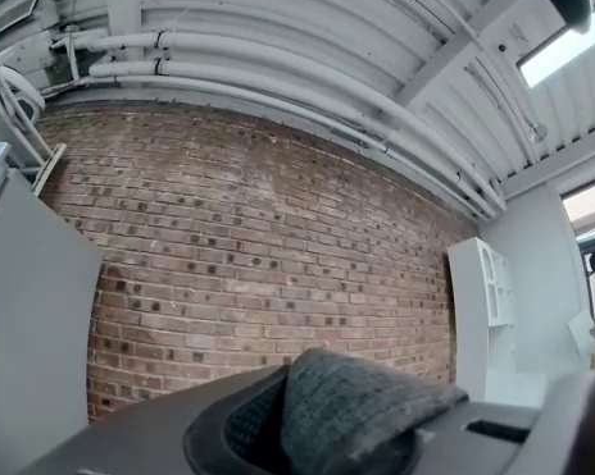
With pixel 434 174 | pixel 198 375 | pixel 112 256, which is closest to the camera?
pixel 198 375

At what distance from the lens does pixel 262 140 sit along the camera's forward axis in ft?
3.71

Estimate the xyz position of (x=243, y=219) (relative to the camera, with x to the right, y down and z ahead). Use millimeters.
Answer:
(-250, -87, 883)

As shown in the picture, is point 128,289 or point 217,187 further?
point 217,187

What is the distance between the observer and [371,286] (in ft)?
3.31

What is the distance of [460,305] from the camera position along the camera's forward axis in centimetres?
114.0

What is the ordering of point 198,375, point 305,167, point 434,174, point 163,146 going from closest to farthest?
point 198,375, point 163,146, point 305,167, point 434,174

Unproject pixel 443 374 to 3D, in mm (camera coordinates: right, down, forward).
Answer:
(1073, 938, 987)

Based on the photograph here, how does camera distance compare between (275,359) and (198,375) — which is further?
(275,359)

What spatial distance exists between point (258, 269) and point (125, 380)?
714 mm

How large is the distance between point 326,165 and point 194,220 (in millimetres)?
865

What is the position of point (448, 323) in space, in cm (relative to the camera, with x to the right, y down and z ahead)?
(116.6, 61.0, 117.4)

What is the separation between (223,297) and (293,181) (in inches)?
28.22

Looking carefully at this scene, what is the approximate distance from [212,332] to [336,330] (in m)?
0.56

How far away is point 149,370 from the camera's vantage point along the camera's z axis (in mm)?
500

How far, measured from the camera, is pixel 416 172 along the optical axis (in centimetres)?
160.7

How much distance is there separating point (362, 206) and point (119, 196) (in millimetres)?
1319

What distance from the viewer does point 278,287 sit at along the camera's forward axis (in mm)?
818

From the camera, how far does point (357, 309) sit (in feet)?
3.02

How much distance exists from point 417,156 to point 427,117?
1.368 feet

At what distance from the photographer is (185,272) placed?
0.70 meters

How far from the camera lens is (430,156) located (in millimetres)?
1347

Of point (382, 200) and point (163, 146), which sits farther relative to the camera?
point (382, 200)
